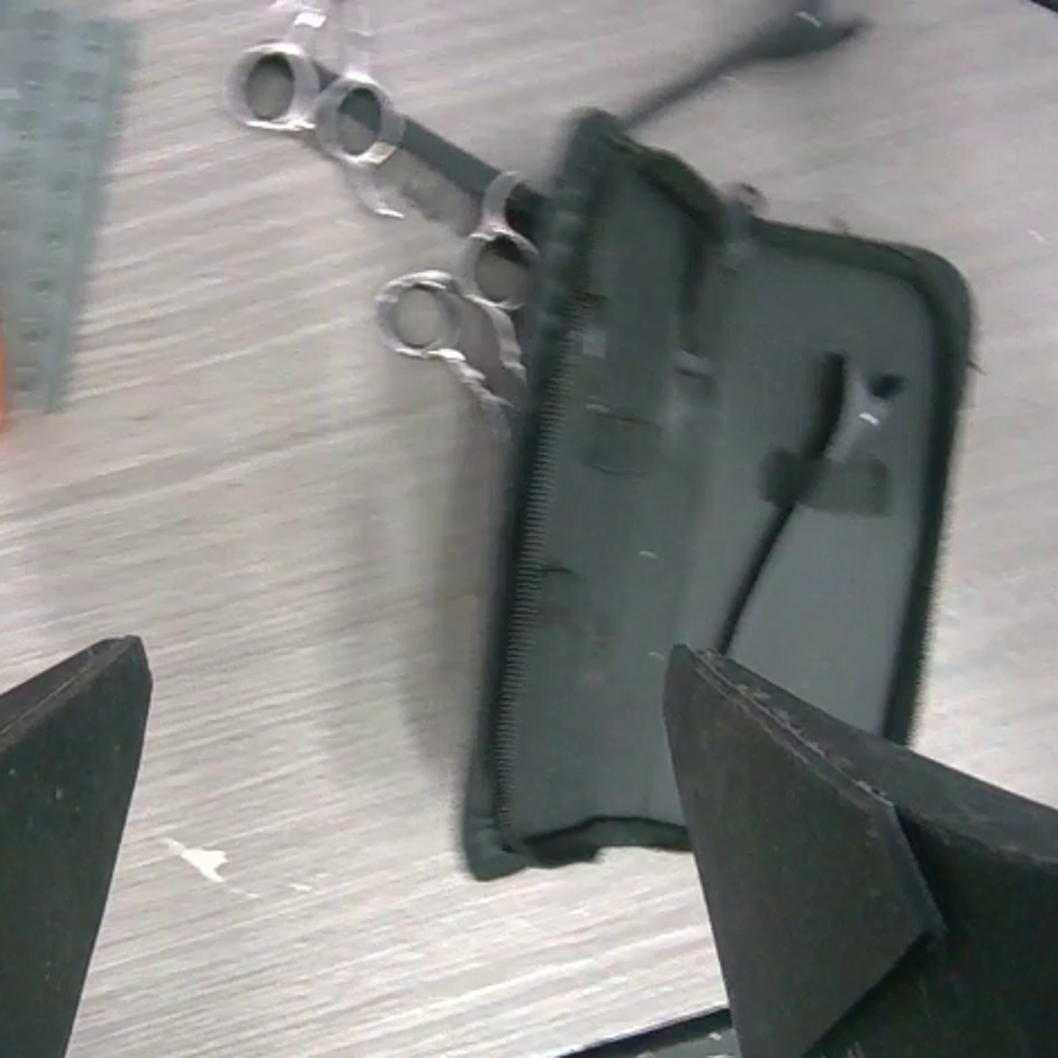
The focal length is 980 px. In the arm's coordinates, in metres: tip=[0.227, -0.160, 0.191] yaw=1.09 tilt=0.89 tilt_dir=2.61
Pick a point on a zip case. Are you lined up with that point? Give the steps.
Zip case: pixel (748, 343)
Spot straight below the gripper: (373, 603)
Gap right in the picture ≈ 0.124 m
Gap up in the picture ≈ 0.086 m
Picture right, in the arm's axes = (cos(yaw), sin(yaw)) = (cos(1.09), sin(1.09)) = (0.462, 0.887)
Picture up, in the arm's axes = (-sin(yaw), cos(yaw)) = (-0.887, 0.462)
Move = gap right × picture right + gap up × picture up = 0.124 × (0.462, 0.887) + 0.086 × (-0.887, 0.462) = (-0.019, 0.150) m
Goal = tip + move = (0.227, -0.160) + (-0.019, 0.150) = (0.208, -0.010) m
Length of the move = √((-0.019)² + 0.150²) = 0.151 m
Lined up (within 0.02 m)? 0.151 ≥ 0.02, so no
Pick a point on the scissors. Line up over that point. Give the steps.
Scissors: pixel (318, 102)
Spot straight below the gripper: (373, 603)
Gap right in the picture ≈ -0.019 m
Gap up in the picture ≈ 0.164 m
Picture right, in the arm's axes = (cos(yaw), sin(yaw)) = (cos(1.09), sin(1.09)) = (0.462, 0.887)
Picture up, in the arm's axes = (-sin(yaw), cos(yaw)) = (-0.887, 0.462)
Move = gap right × picture right + gap up × picture up = -0.019 × (0.462, 0.887) + 0.164 × (-0.887, 0.462) = (-0.154, 0.059) m
Goal = tip + move = (0.227, -0.160) + (-0.154, 0.059) = (0.073, -0.101) m
Length of the move = √((-0.154)² + 0.059²) = 0.165 m
Lined up to begin with (within 0.02 m)? 0.165 ≥ 0.02, so no
